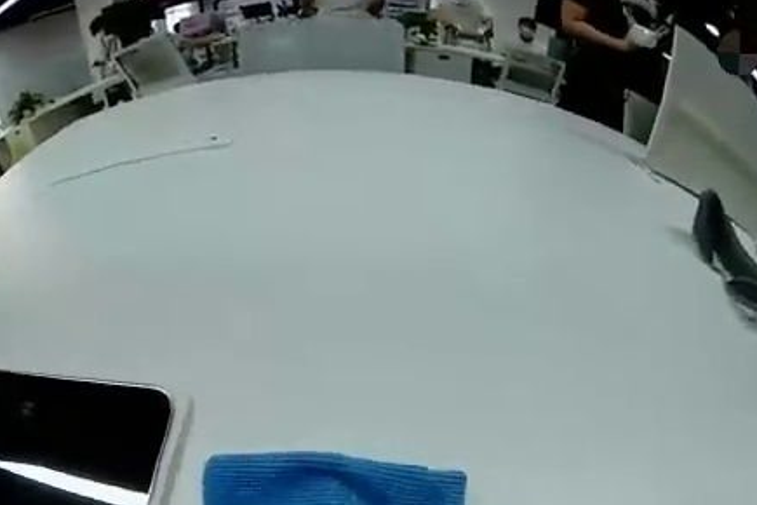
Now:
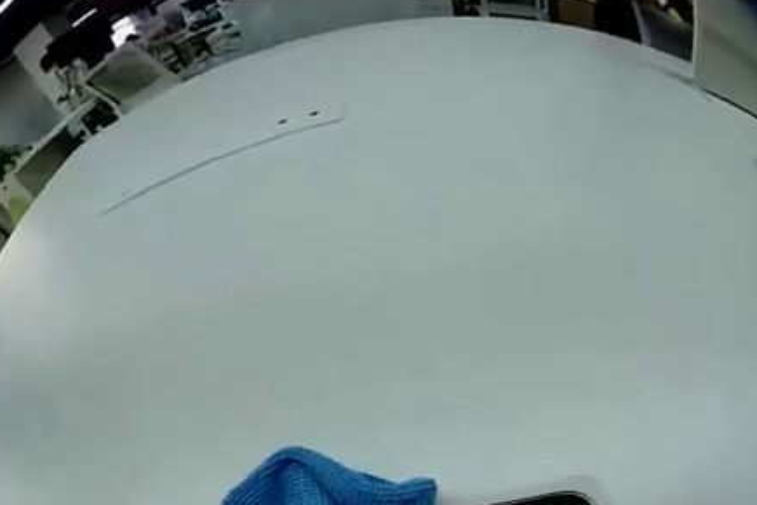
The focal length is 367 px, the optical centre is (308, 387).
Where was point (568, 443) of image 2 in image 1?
[186, 357]
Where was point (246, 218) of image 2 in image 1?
[117, 205]
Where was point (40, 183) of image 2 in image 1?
[44, 137]
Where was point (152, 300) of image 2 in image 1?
[43, 248]
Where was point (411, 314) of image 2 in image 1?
[149, 271]
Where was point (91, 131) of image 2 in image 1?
[109, 103]
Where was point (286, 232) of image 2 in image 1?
[128, 218]
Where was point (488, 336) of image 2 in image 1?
[180, 288]
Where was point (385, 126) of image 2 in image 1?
[250, 153]
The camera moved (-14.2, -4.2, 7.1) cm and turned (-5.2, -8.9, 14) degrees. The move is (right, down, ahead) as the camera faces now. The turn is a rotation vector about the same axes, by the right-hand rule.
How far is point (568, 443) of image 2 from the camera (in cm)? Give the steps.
In image 1: (186, 357)
Lens distortion: too large to triangulate
Depth ~ 11.9 cm
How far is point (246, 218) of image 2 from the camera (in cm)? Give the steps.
In image 1: (117, 205)
Lens distortion: too large to triangulate
Depth ~ 24.4 cm
